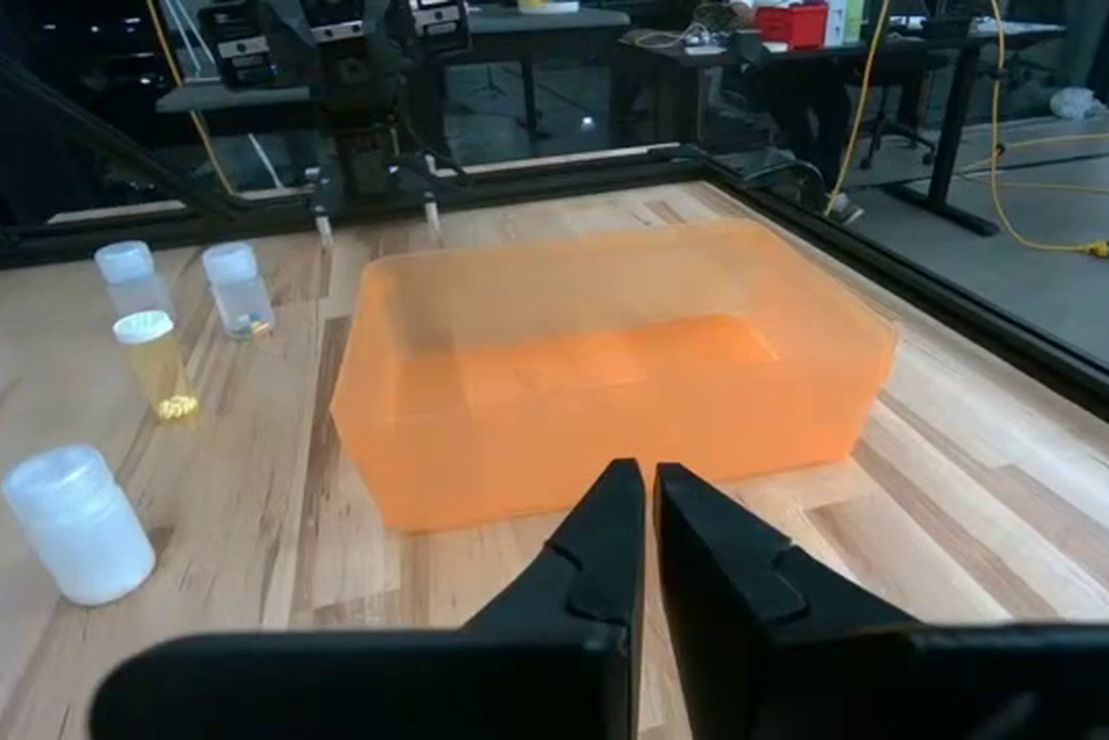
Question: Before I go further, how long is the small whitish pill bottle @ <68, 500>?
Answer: Roughly 67 mm.

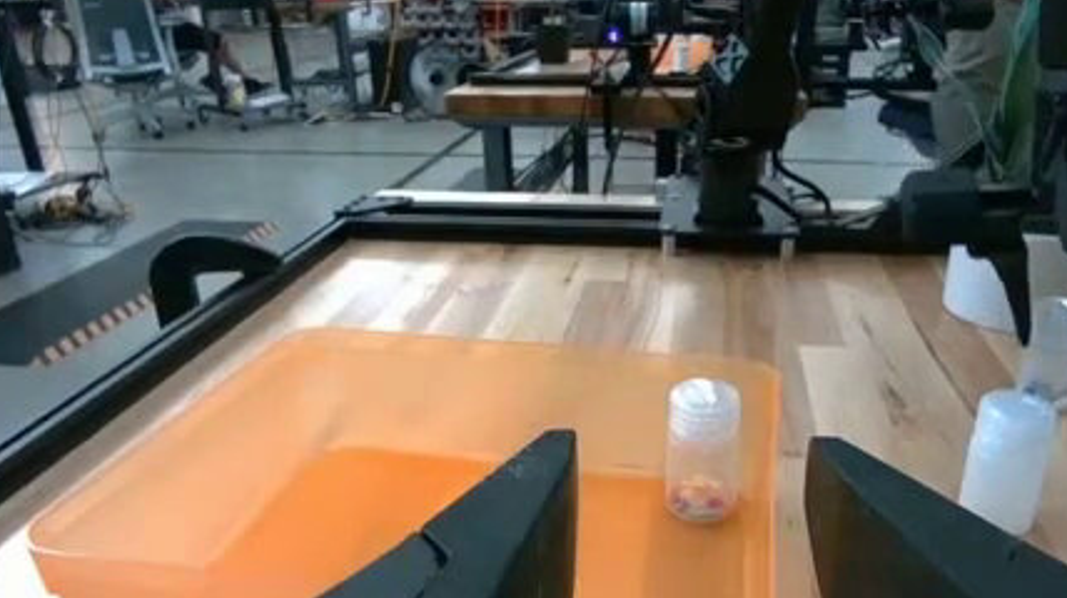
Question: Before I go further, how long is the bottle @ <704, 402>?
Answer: Roughly 67 mm.

